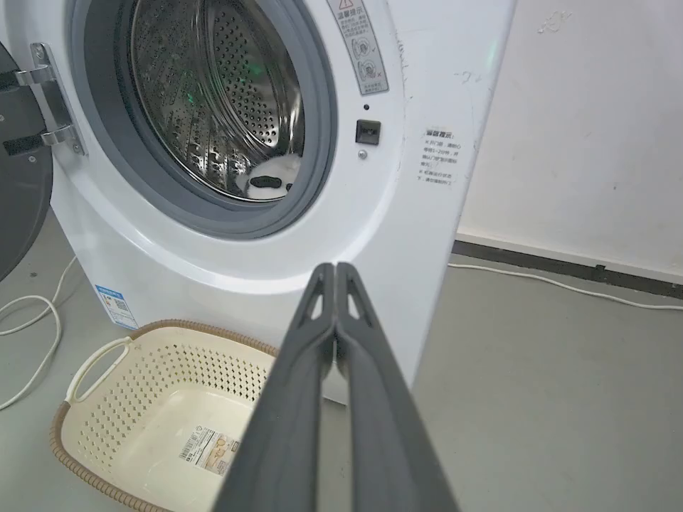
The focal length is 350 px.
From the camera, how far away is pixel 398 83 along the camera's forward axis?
1.100ft

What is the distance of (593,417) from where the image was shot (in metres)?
0.634

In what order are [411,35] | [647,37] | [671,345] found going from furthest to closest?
1. [671,345]
2. [647,37]
3. [411,35]

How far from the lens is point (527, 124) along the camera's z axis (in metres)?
0.788

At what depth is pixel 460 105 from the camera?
12.31 inches

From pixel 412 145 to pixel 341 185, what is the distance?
0.097 metres

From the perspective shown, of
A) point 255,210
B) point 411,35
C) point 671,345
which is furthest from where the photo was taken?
point 671,345

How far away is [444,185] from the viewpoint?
35.0 centimetres

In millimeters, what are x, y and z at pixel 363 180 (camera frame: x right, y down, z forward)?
(24, -83, 394)

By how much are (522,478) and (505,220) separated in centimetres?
58.2

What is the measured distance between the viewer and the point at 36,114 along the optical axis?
0.455 m

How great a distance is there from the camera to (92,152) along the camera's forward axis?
503 millimetres

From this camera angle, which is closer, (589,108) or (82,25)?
(82,25)

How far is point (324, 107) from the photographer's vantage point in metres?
0.367

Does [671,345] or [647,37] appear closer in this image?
[647,37]

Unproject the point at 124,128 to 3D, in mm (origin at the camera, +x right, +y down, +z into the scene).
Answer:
(-318, -187, 511)

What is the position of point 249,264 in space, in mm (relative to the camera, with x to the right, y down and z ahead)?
(-133, 11, 506)

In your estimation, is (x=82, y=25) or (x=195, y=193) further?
(x=195, y=193)

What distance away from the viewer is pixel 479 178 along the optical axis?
34.32 inches

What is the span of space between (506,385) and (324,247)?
0.499m

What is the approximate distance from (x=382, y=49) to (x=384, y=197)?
0.136 metres

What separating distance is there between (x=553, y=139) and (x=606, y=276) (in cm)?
37.1

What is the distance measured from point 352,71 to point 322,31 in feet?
0.143
